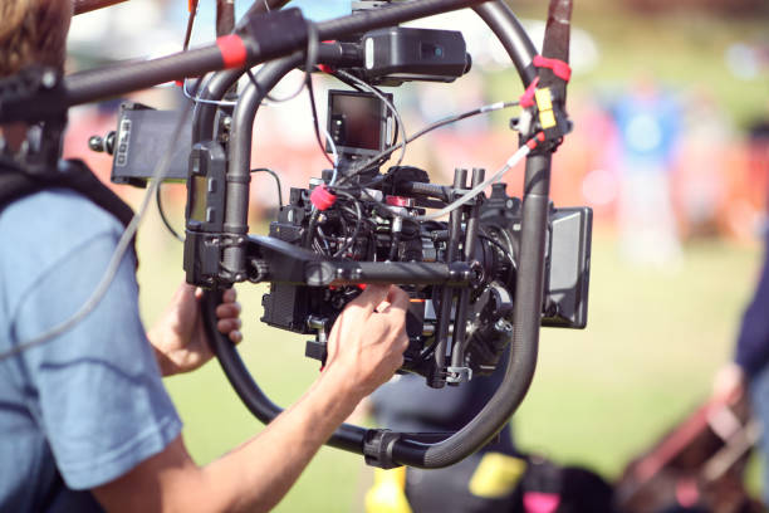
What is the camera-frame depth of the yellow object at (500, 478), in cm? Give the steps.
Edges: (471, 475), (522, 475)
Physical span across the view ~ 7.0 cm
Span in pixels = 522 - 471 = 51 px
Focal length ~ 2510 px
Distance = focal length * physical span / span in pixels = 2510 * 7.0 / 51 = 344.5 cm
